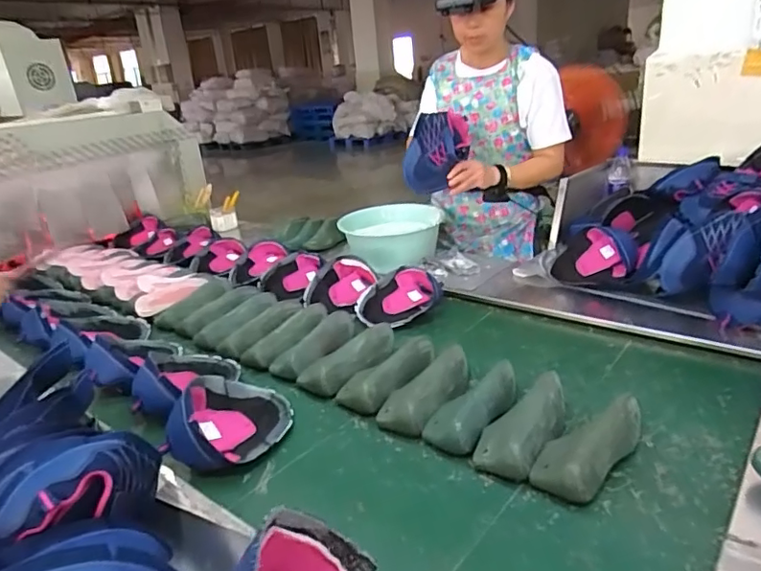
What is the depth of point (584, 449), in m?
0.752
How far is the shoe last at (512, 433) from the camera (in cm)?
84.4
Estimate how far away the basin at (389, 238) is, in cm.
161.5
